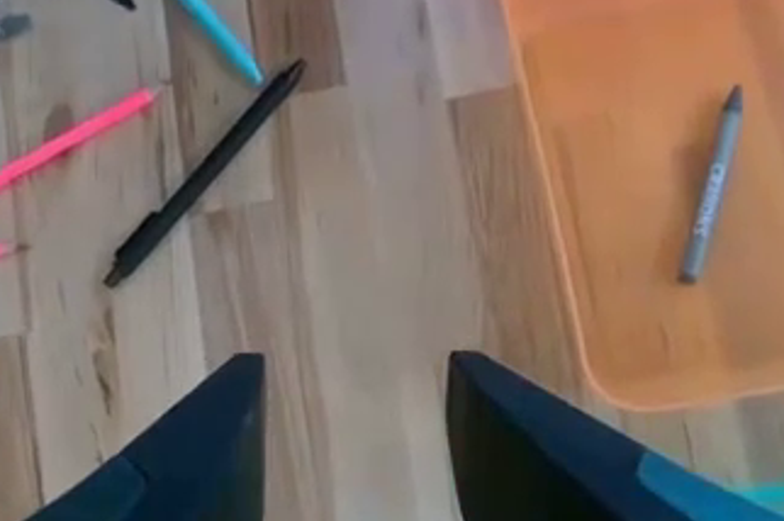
Query: the grey crayon located at (x=712, y=188) less than 0.2m from the end effector fingertips
(A) Yes
(B) No
Result: (B)
